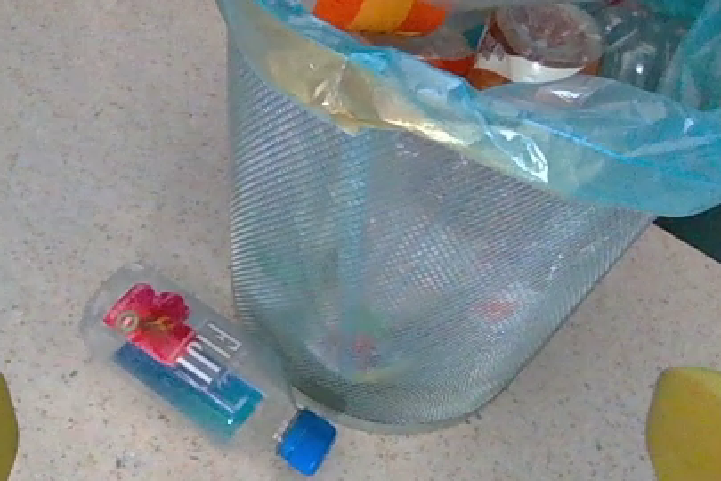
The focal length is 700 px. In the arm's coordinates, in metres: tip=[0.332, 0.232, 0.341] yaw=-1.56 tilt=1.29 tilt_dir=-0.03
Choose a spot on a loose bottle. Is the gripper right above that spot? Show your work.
Loose bottle: at (193, 371)
Going straight down, the gripper lands: below the picture
Error right in the picture ≈ -0.033 m
Error up in the picture ≈ 0.151 m
Picture right, in the arm's axes = (cos(yaw), sin(yaw)) = (cos(-1.56), sin(-1.56)) = (0.011, -1.000)
Picture up, in the arm's axes = (-sin(yaw), cos(yaw)) = (1.000, 0.011)
Move = error right × picture right + error up × picture up = -0.033 × (0.011, -1.000) + 0.151 × (1.000, 0.011) = (0.151, 0.035) m
Target = tip + move = (0.332, 0.232) + (0.151, 0.035) = (0.483, 0.267) m
Distance to move = √(0.151² + 0.035²) = 0.155 m
Lined up (within 0.02 m)? 0.155 ≥ 0.02, so no
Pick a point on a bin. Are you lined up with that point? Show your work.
Bin: at (406, 246)
Going straight down, the gripper lands: below the picture
Error right in the picture ≈ 0.054 m
Error up in the picture ≈ 0.139 m
Picture right, in the arm's axes = (cos(yaw), sin(yaw)) = (cos(-1.56), sin(-1.56)) = (0.011, -1.000)
Picture up, in the arm's axes = (-sin(yaw), cos(yaw)) = (1.000, 0.011)
Move = error right × picture right + error up × picture up = 0.054 × (0.011, -1.000) + 0.139 × (1.000, 0.011) = (0.140, -0.052) m
Target = tip + move = (0.332, 0.232) + (0.140, -0.052) = (0.472, 0.180) m
Distance to move = √(0.140² + (-0.052)²) = 0.149 m
Lined up (within 0.02 m)? 0.149 ≥ 0.02, so no
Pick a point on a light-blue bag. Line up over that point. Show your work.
Light-blue bag: at (673, 138)
Going straight down, the gripper lands: below the picture
Error right in the picture ≈ 0.115 m
Error up in the picture ≈ 0.116 m
Picture right, in the arm's axes = (cos(yaw), sin(yaw)) = (cos(-1.56), sin(-1.56)) = (0.011, -1.000)
Picture up, in the arm's axes = (-sin(yaw), cos(yaw)) = (1.000, 0.011)
Move = error right × picture right + error up × picture up = 0.115 × (0.011, -1.000) + 0.116 × (1.000, 0.011) = (0.117, -0.114) m
Target = tip + move = (0.332, 0.232) + (0.117, -0.114) = (0.449, 0.118) m
Distance to move = √(0.117² + (-0.114)²) = 0.163 m
Already lined up (within 0.02 m)? 0.163 ≥ 0.02, so no
